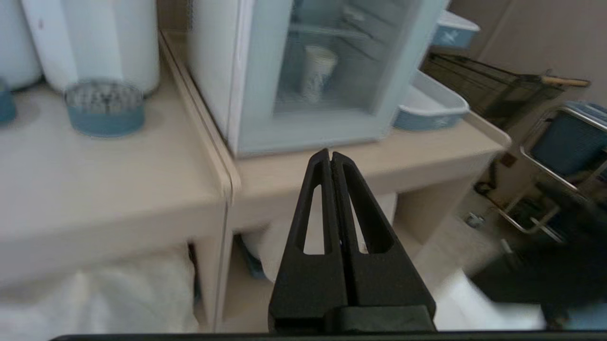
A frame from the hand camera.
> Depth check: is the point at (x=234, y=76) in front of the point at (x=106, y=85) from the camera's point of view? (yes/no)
Yes
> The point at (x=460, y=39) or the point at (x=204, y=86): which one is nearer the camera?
The point at (x=204, y=86) is in front.
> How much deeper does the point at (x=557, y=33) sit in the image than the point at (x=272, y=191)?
The point at (x=557, y=33) is 146.0cm farther back.
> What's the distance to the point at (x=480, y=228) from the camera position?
It's about 206.2cm away.
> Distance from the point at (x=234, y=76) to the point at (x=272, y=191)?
That's roughly 20.2cm.
